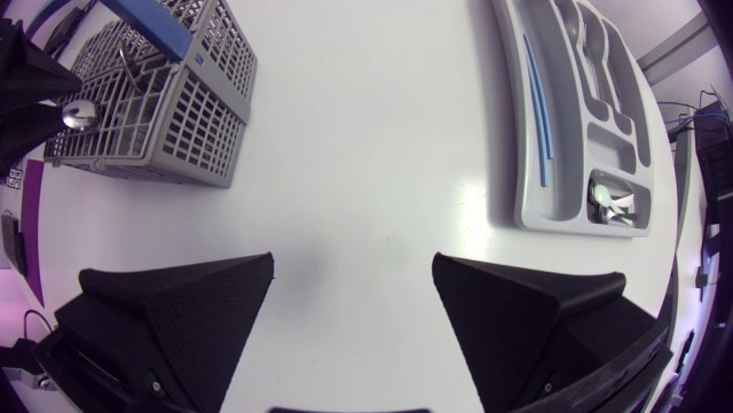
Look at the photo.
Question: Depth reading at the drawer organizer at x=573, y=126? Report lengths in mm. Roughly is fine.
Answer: 201 mm.

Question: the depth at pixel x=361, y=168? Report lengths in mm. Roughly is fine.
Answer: 228 mm.

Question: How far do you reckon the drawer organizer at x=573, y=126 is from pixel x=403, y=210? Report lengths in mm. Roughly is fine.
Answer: 212 mm.

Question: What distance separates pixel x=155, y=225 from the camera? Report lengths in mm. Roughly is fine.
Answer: 223 mm.

